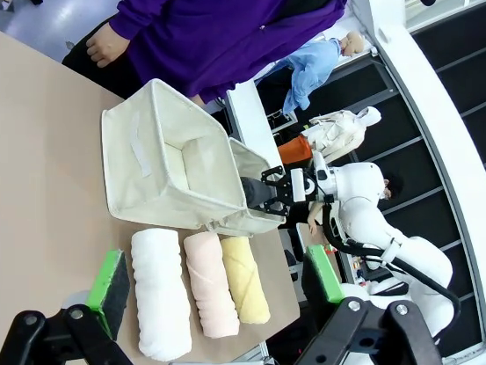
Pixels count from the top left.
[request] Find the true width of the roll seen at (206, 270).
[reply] approximately 7.2 centimeters
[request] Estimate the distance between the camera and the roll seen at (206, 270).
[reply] approximately 60.0 centimeters
